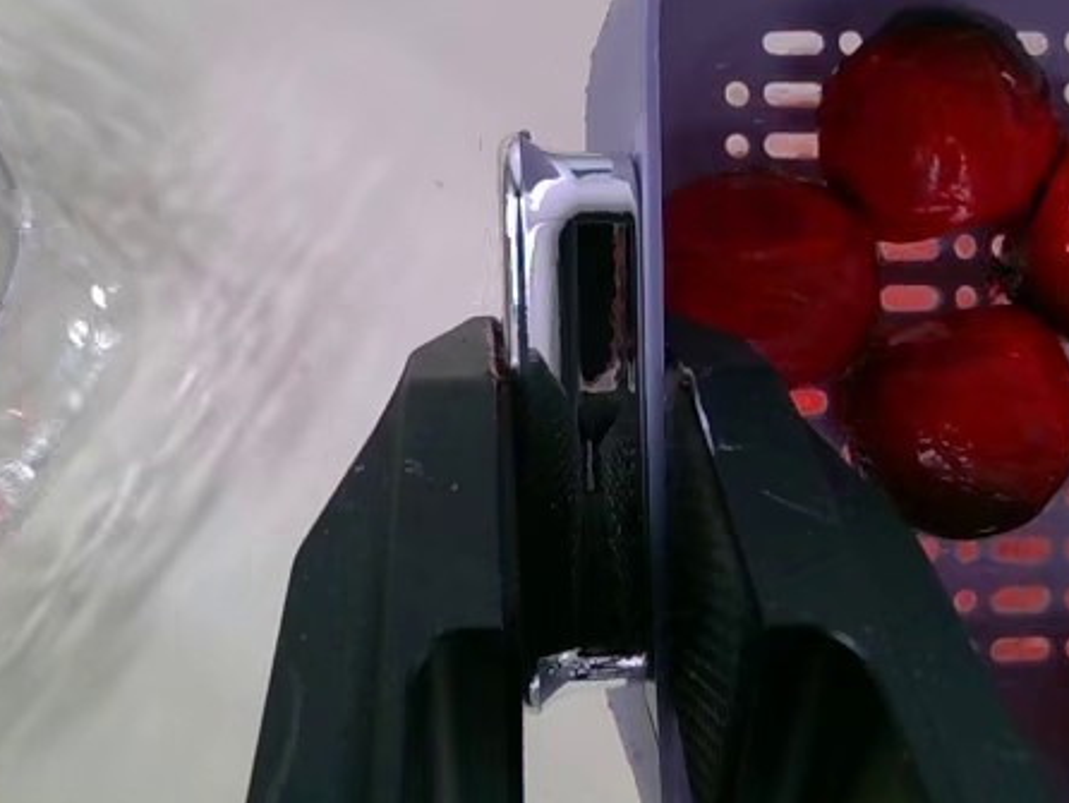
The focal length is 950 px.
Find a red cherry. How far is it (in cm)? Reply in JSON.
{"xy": [964, 399], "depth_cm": 11.8}
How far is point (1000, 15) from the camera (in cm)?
13.2
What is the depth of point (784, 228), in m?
0.117
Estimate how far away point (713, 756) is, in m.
0.064
